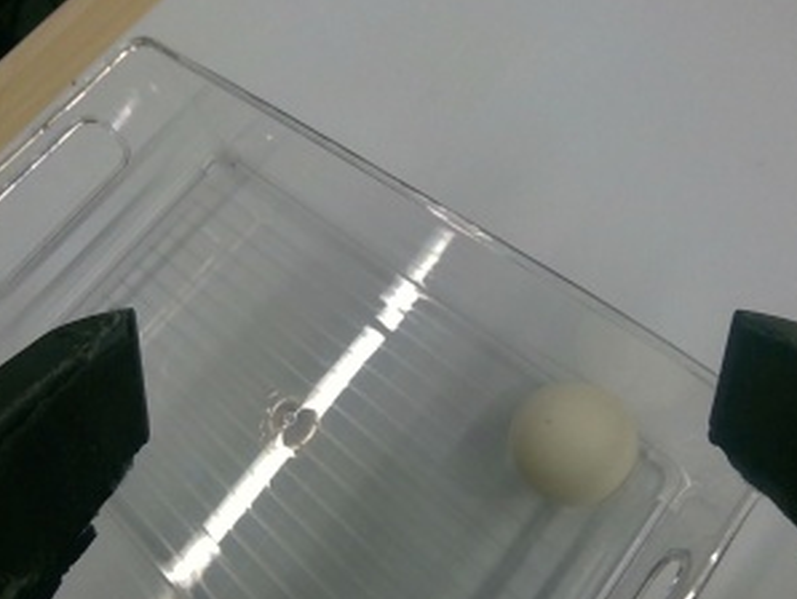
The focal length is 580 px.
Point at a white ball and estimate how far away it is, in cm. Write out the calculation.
Position in the image: (571, 423)
Endpoints: (532, 484), (617, 398)
Apparent size = √((617 - 532)² + (484 - 398)²) = 121 px
Physical size ≈ 3.8 cm
Distance = focal length × physical size / apparent size = 580 × 3.8 / 121 = 18.2 cm
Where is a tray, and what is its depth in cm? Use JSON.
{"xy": [354, 330], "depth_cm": 25.0}
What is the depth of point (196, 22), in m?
0.343
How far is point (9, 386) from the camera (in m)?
0.065
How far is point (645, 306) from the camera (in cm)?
23.2
